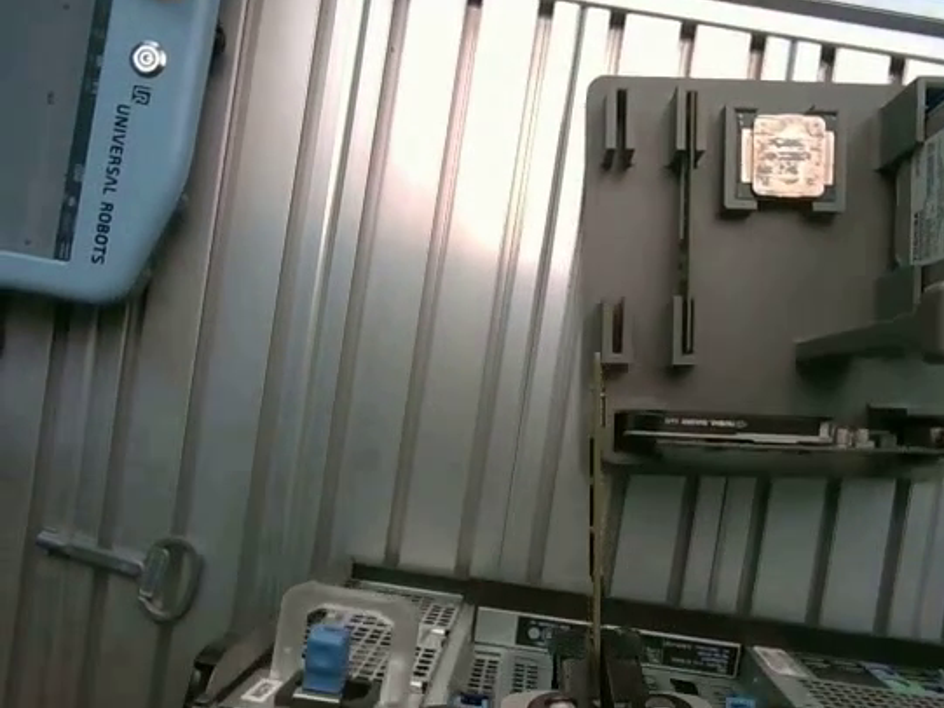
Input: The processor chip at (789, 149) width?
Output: Around 49 mm.
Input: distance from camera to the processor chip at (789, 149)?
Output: Around 361 mm.
